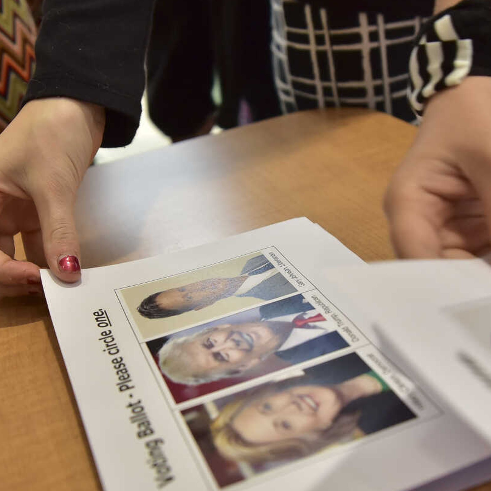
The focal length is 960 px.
object length the printed photo of candidate at [293, 417]:
107 millimeters
the printed photo of candidate at [293, 417] depth:
511 millimeters
the black cuff bracelet at [476, 51]–the ballot paper at [249, 410] distance:
282 millimeters
